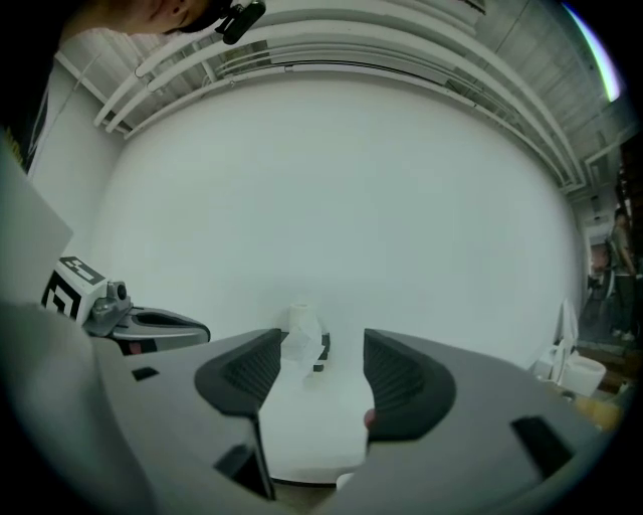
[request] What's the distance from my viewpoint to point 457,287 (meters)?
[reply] 0.439 m
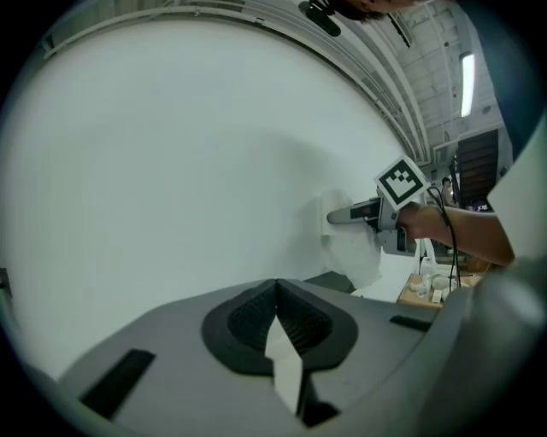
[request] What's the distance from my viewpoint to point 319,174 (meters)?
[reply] 0.324 m
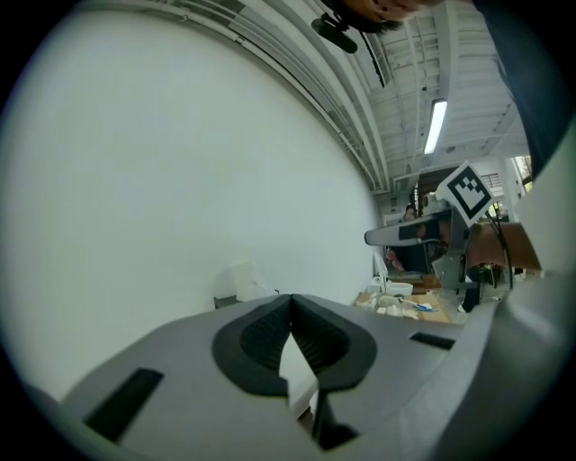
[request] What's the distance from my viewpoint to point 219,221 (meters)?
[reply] 0.360 m
